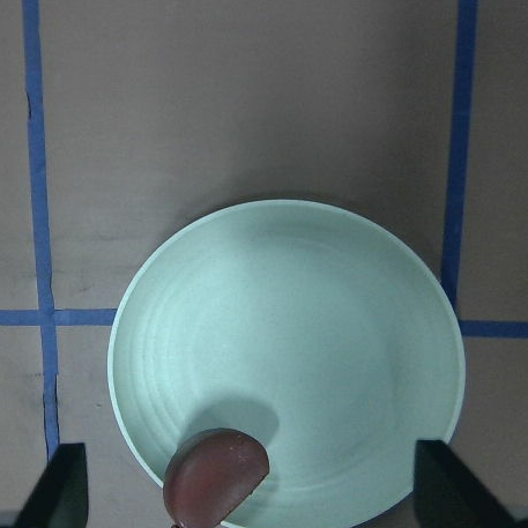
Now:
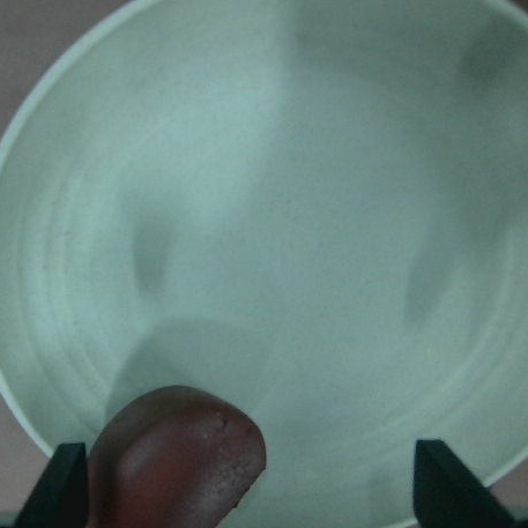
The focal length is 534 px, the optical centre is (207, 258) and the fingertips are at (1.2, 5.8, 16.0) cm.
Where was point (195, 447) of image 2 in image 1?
[222, 455]
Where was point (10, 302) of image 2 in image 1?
[125, 375]
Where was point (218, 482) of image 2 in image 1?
[241, 480]
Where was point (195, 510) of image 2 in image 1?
[224, 494]
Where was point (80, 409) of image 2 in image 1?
[162, 443]
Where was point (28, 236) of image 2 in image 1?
[135, 338]
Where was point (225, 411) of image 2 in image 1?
[246, 439]
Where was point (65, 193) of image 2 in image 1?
[154, 315]
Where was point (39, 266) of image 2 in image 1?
[140, 355]
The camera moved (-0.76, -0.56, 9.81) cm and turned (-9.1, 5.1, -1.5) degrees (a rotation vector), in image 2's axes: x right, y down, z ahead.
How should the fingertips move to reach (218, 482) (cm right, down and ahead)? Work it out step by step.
In image 1: (241, 480)
Lens distortion: small
Corrected for the turn = (241, 480) rotated by (9.1, -5.1, 1.5) degrees = (188, 386)
Shift in y = 386 - 482 = -96 px
Pixels from centre = 386 - 258 = 128 px
Depth = (focal length * move down - pixels from centre * move ahead) / shift = (534 * (-0.56) - 128 * 9.81) / (-96) = (-299.04 - 1255.68) / (-96) = -1554.72 / (-96) = 16.2 cm
Right of the camera = (x - centre x) * depth / focal length = (218 - 207) * 16.2 / 534 = 0.3 cm
Down from the camera = (y - centre y) * depth / focal length = (482 - 258) * 16.2 / 534 = 6.8 cm
Offset = (right, down, depth) - fingertips = (0.3, 6.8, 16.2) - (1.2, 5.8, 16.0) = (-0.9, 1.0, 0.2) cm
If I closed now, would that point be between the fingertips? yes
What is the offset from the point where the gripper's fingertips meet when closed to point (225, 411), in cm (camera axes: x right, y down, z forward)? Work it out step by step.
In image 1: (246, 439)
Lens distortion: small
Corrected for the turn = (246, 439) rotated by (9.1, -5.1, 1.5) degrees = (194, 349)
Shift in y = 349 - 411 = -62 px
Pixels from centre = 349 - 258 = 91 px
Depth = (focal length * move down - pixels from centre * move ahead) / shift = (534 * (-0.56) - 91 * 9.81) / (-62) = (-299.04 - 892.71) / (-62) = -1191.75 / (-62) = 19.2 cm
Right of the camera = (x - centre x) * depth / focal length = (225 - 207) * 19.2 / 534 = 0.6 cm
Down from the camera = (y - centre y) * depth / focal length = (411 - 258) * 19.2 / 534 = 5.5 cm
Offset = (right, down, depth) - fingertips = (0.6, 5.5, 19.2) - (1.2, 5.8, 16.0) = (-0.6, -0.3, 3.2) cm
If I closed now, would that point be between the fingertips? no
